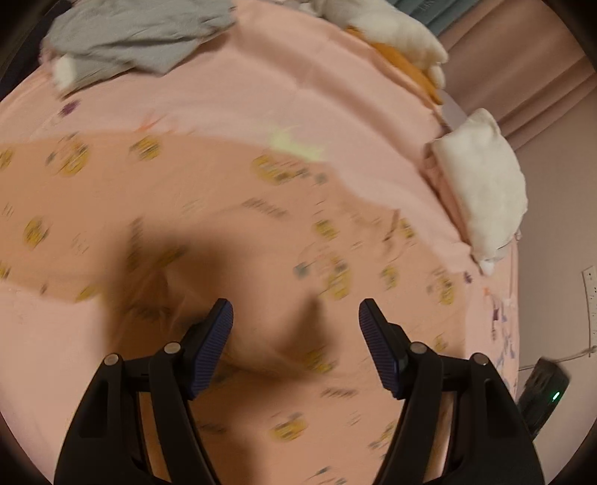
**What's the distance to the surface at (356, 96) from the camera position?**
I'd say 11.1 inches.

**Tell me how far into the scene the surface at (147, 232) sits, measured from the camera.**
The camera is 5.0 inches from the surface at (147, 232).

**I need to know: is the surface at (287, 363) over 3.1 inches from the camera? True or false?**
True.

